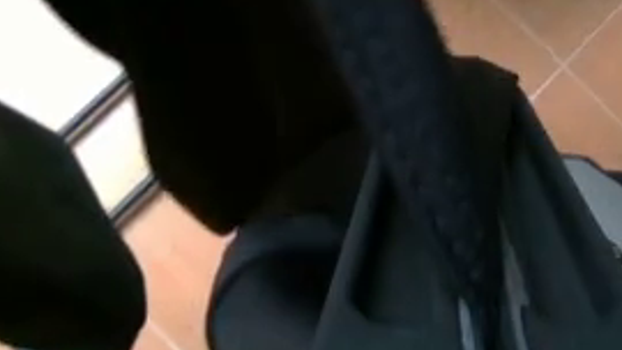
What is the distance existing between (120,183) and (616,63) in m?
0.953

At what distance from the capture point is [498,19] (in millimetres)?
1418

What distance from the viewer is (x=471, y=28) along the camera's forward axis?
1.421 metres

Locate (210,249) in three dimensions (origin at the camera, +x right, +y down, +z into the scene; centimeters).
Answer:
(-17.7, 13.1, 139.1)

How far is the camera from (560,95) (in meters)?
1.374

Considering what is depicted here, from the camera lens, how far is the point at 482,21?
1.420 m

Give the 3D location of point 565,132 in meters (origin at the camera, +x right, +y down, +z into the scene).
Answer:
(0.474, -0.080, 1.355)

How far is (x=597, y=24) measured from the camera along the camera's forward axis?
1.393 metres

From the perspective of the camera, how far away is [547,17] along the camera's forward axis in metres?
1.408

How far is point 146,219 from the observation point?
55.66 inches

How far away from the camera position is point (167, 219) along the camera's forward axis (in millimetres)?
1393

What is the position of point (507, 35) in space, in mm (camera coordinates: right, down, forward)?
(381, -272, 1410)

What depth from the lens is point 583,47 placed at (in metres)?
1.387
